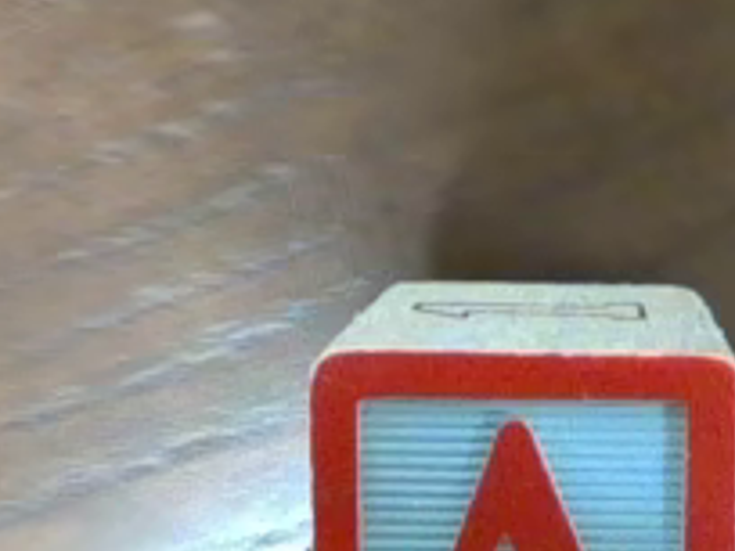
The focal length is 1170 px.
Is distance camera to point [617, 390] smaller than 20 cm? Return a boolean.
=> True
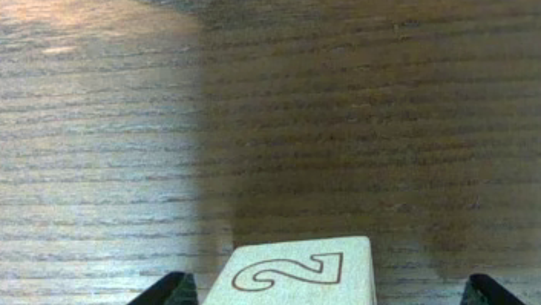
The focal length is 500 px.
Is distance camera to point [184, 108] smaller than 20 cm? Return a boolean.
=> True
